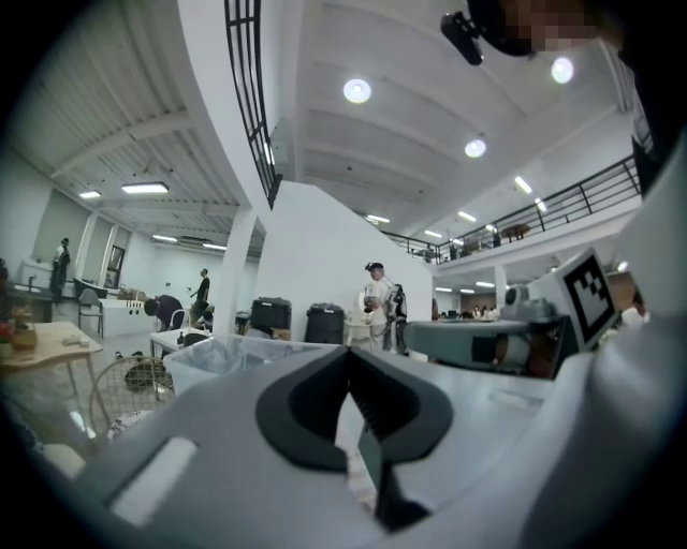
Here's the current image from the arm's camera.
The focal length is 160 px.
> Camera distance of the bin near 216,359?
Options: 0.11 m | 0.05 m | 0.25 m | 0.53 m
0.53 m
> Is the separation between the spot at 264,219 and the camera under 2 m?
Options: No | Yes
No
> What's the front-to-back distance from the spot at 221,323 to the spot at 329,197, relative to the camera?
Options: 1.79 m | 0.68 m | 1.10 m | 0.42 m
1.79 m
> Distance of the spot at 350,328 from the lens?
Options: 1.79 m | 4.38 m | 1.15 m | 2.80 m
2.80 m
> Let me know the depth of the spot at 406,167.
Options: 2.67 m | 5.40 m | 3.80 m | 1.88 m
5.40 m
